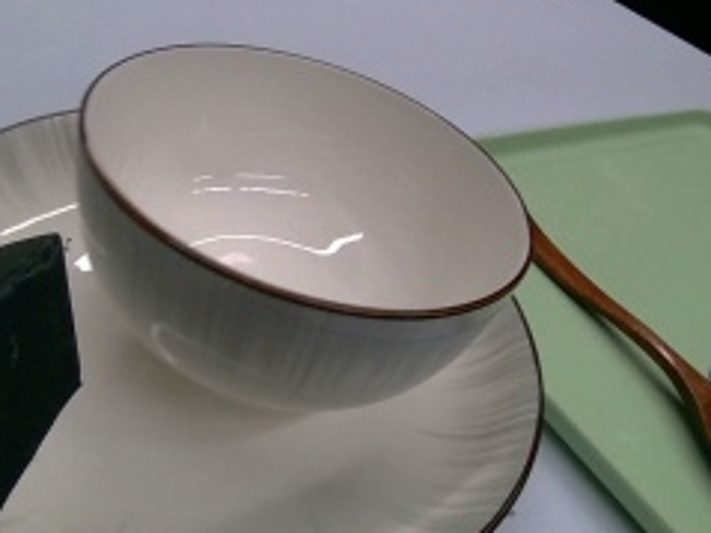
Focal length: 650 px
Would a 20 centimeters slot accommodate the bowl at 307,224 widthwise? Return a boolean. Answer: True
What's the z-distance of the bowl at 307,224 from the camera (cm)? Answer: 20.9 centimeters
